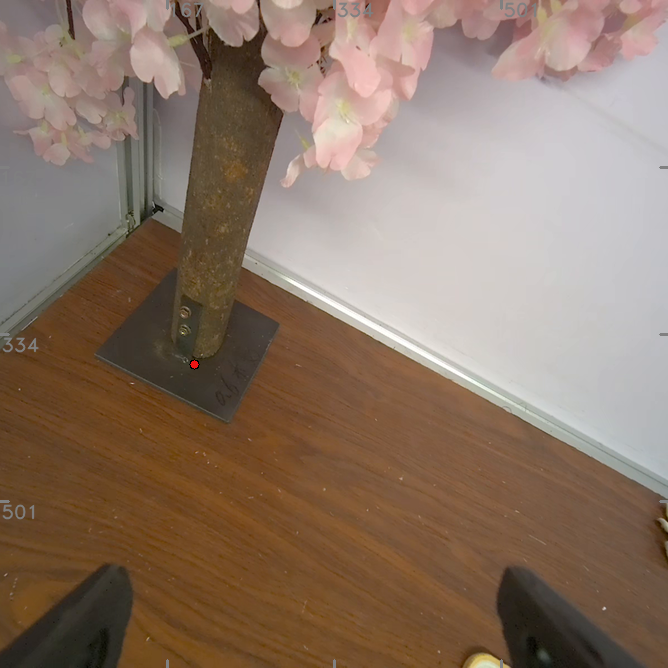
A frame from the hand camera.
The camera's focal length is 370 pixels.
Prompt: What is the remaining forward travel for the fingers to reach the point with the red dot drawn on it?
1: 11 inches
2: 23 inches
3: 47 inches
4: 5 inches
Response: 1

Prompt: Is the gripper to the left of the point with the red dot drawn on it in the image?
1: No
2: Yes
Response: 1

